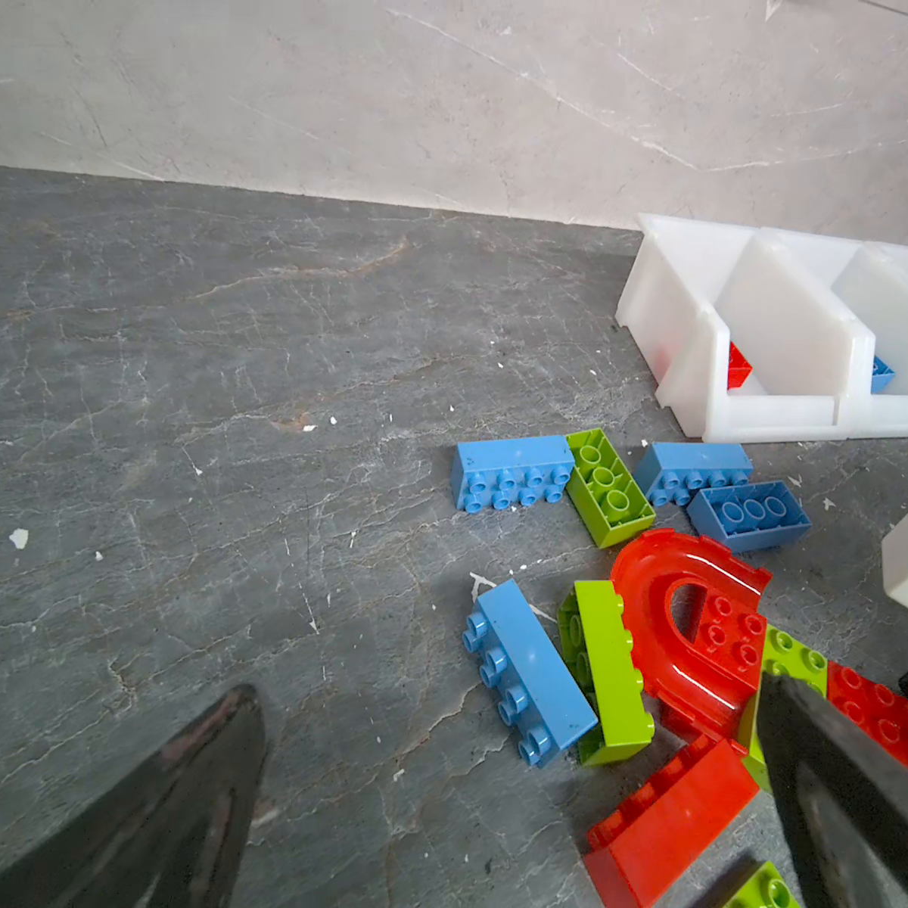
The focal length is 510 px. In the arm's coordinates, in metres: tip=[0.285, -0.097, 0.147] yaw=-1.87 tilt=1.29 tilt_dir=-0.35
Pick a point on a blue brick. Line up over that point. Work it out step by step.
Blue brick: at (521, 667)
Where the gripper would land: (445, 864)
Gap right in the picture ≈ 0.022 m
Gap up in the picture ≈ 0.054 m
Picture right, in the arm's axes = (cos(yaw), sin(yaw)) = (cos(-1.87), sin(-1.87)) = (-0.295, -0.956)
Picture up, in the arm's axes = (-sin(yaw), cos(yaw)) = (0.956, -0.295)
Move = gap right × picture right + gap up × picture up = 0.022 × (-0.295, -0.956) + 0.054 × (0.956, -0.295) = (0.045, -0.037) m
Goal = tip + move = (0.285, -0.097) + (0.045, -0.037) = (0.330, -0.134) m
Length of the move = √(0.045² + (-0.037)²) = 0.058 m
Already lined up (within 0.02 m)? 0.058 ≥ 0.02, so no
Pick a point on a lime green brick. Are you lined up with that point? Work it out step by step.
Lime green brick: at (794, 660)
Where the gripper would land: (445, 864)
Gap right in the picture ≈ 0.161 m
Gap up in the picture ≈ 0.074 m
Picture right, in the arm's axes = (cos(yaw), sin(yaw)) = (cos(-1.87), sin(-1.87)) = (-0.295, -0.956)
Picture up, in the arm's axes = (-sin(yaw), cos(yaw)) = (0.956, -0.295)
Move = gap right × picture right + gap up × picture up = 0.161 × (-0.295, -0.956) + 0.074 × (0.956, -0.295) = (0.023, -0.176) m
Goal = tip + move = (0.285, -0.097) + (0.023, -0.176) = (0.308, -0.273) m
Length of the move = √(0.023² + (-0.176)²) = 0.177 m
Lined up (within 0.02 m)? 0.177 ≥ 0.02, so no
